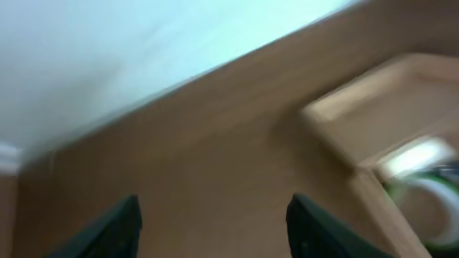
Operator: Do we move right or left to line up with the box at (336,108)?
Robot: Pretty sure it's right.
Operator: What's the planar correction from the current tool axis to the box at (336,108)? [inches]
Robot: Aligning the claw with the box at (336,108) in the gripper's frame takes 8.3 in to the right and 4.6 in down.
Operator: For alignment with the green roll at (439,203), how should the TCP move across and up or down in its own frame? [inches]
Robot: Shift 11.2 in to the right and 6.8 in down.
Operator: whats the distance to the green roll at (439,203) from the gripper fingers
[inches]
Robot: roughly 14.7 in
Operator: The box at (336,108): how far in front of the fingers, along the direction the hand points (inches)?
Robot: That'd be 13.7 in.
